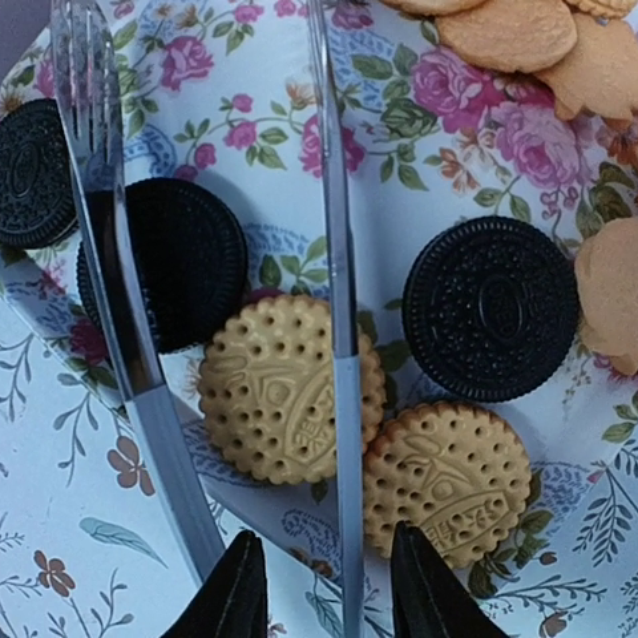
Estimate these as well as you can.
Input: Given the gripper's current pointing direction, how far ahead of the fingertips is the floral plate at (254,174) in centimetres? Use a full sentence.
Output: For the fingertips to be even with the floral plate at (254,174), the arm must advance 6.0 cm.
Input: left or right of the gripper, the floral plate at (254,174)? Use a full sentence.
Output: From the hand's current position, the floral plate at (254,174) is to the left.
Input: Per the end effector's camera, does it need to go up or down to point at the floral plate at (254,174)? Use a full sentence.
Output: Aiming the end effector at the floral plate at (254,174) requires, in the camera image, a move up.
